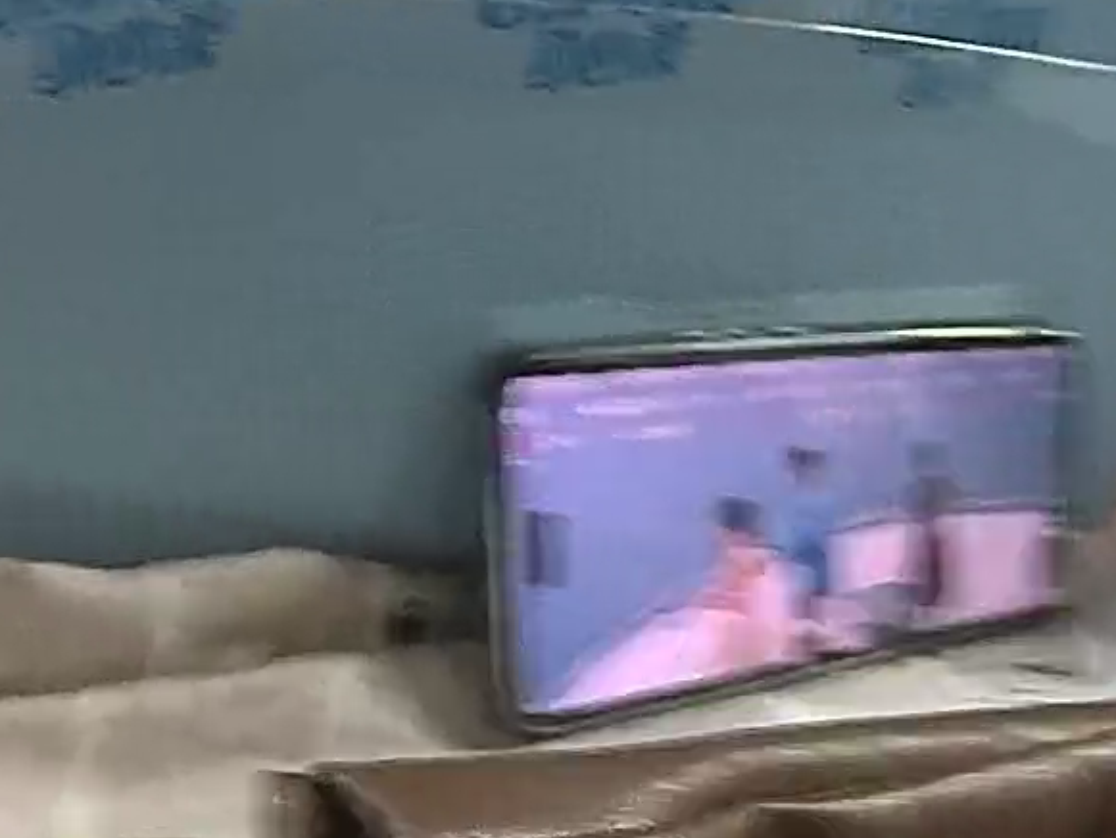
The phone is roughly 7.0 cm across.
The phone has a depth from the camera of 28.2 cm.
